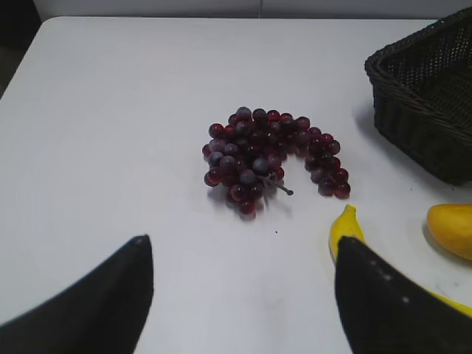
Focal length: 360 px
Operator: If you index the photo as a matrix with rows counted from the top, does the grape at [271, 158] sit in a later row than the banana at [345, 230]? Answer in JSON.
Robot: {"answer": "no"}
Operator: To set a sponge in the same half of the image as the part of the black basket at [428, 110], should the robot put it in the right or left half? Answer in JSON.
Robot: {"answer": "right"}
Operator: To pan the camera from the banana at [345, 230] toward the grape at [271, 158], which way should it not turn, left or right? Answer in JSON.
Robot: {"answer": "right"}
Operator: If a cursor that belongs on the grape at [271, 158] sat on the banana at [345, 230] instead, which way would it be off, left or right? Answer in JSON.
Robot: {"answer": "right"}
